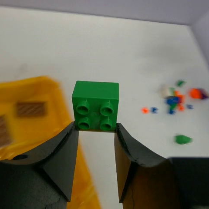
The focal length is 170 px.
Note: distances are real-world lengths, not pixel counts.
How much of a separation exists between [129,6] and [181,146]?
1.655 ft

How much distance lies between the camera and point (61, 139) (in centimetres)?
10.1

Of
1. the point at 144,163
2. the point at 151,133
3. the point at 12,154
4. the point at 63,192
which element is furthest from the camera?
the point at 151,133

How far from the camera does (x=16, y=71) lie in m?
0.378

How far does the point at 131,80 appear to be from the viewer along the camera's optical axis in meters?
0.535

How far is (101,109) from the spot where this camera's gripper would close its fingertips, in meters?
0.036

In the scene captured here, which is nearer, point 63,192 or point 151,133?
point 63,192

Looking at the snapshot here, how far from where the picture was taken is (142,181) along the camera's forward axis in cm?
5.0

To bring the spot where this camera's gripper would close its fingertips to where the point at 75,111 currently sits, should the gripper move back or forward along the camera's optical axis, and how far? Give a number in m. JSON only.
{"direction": "back", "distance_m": 0.027}

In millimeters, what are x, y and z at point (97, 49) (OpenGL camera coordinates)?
(-21, 162, -505)

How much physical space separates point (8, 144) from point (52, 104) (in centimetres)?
12.0

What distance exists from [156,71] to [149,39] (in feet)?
0.428

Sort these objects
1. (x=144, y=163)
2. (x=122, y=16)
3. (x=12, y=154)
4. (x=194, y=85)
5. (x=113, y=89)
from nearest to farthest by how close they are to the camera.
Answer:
(x=144, y=163) → (x=113, y=89) → (x=12, y=154) → (x=122, y=16) → (x=194, y=85)

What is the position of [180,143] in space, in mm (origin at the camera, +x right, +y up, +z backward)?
(248, -128, -557)

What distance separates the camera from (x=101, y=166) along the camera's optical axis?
411mm

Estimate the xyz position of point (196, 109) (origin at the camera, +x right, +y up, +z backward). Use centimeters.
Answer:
(35.6, -2.1, -65.6)

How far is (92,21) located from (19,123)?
14.78 inches

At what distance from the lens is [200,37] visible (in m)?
0.836

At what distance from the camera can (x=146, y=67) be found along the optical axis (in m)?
0.586

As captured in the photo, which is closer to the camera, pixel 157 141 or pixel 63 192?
pixel 63 192

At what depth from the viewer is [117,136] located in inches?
4.52

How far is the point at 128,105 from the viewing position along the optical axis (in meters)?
0.502

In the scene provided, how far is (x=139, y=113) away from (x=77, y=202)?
0.308 meters

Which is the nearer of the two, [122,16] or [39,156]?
[39,156]

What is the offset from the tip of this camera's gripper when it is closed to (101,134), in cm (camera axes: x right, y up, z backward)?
(0.0, -5.9, -28.6)

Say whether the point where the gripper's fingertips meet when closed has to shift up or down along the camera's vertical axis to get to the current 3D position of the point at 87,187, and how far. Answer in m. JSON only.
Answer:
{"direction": "down", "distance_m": 0.133}

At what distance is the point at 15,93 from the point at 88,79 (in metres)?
0.186
